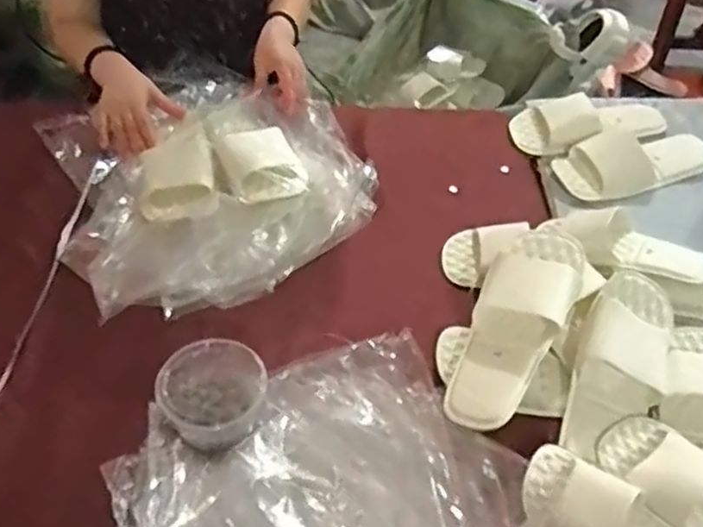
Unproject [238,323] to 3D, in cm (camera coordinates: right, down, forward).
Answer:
(-13.7, 7.3, 83.6)

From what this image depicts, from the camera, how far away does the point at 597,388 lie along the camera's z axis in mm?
787

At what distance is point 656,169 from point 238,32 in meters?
0.719

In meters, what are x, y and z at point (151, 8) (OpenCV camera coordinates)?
(-0.328, -0.420, 1.132)

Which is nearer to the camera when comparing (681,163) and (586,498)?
(586,498)

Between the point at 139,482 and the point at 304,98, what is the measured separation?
0.637 meters

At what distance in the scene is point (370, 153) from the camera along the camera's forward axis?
1.033m

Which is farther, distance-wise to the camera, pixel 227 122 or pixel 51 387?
pixel 227 122

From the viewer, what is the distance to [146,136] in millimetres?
1027

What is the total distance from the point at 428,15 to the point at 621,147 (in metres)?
0.639

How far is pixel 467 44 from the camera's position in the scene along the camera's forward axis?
1459mm

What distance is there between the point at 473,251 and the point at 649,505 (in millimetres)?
385

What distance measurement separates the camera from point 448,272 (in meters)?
0.921

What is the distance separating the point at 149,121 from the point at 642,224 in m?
0.741

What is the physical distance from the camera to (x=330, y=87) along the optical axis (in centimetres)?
140.1

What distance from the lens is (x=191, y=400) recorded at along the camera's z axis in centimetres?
78.0

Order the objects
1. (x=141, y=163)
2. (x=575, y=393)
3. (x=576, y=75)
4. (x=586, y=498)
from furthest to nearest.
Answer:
(x=576, y=75)
(x=141, y=163)
(x=575, y=393)
(x=586, y=498)

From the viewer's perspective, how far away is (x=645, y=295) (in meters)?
0.804

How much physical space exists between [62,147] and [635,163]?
0.840 m

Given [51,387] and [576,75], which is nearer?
[51,387]

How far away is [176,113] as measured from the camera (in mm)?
1082

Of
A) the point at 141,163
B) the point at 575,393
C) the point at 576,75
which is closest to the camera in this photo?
the point at 575,393

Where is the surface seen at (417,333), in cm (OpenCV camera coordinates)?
(8.4, 8.8, 85.2)
